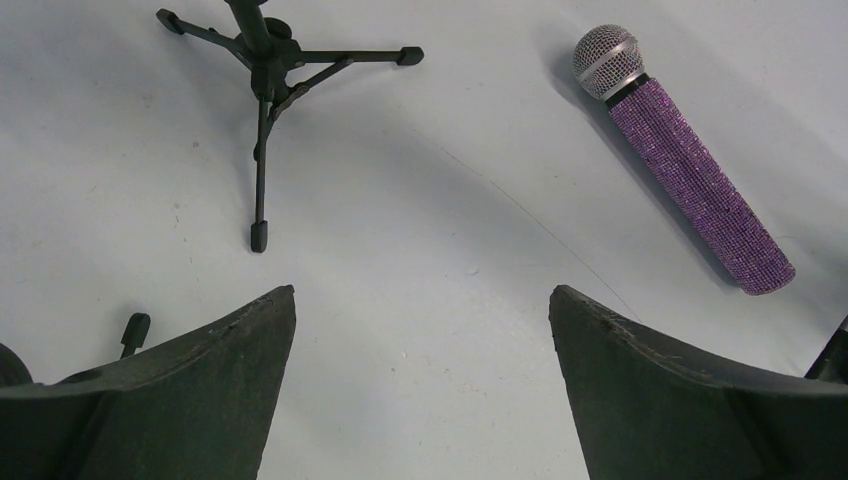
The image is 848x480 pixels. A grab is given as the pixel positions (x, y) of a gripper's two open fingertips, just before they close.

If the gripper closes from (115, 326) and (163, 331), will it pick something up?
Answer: Yes

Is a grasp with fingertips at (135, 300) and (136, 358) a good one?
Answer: Yes

